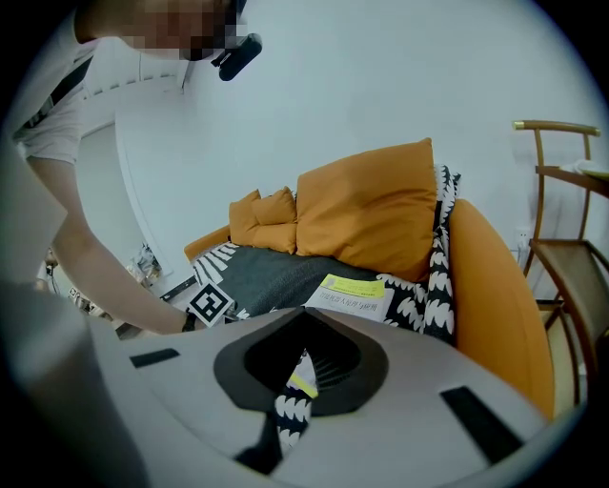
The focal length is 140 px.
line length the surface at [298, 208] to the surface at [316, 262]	27.5 centimetres
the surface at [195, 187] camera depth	147.0 centimetres
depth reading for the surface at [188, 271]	153.4 centimetres
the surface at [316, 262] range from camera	49.5 centimetres
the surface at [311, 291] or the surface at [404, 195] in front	the surface at [404, 195]
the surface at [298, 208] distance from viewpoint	63.6 centimetres
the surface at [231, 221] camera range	118.8 centimetres
